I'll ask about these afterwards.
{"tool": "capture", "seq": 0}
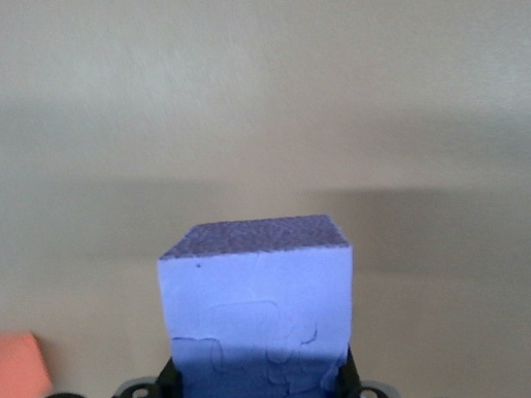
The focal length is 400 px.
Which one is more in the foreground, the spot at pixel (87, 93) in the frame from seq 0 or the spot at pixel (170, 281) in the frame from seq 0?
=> The spot at pixel (170, 281) in the frame from seq 0
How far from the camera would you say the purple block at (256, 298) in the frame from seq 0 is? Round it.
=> 5 in
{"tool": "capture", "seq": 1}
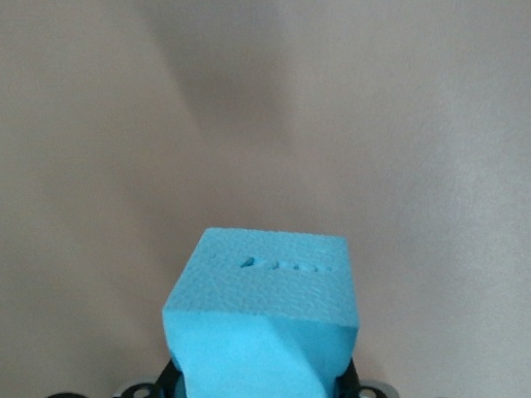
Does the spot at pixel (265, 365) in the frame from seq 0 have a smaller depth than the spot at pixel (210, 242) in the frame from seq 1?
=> Yes
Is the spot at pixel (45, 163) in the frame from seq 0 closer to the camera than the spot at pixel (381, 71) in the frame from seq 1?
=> No
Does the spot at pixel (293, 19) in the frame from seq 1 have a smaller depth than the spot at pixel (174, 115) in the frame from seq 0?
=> Yes
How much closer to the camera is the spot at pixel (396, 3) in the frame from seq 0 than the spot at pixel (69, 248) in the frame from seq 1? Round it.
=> 4 in
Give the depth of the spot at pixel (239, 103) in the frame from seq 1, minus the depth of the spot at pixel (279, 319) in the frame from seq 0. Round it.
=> 6 in
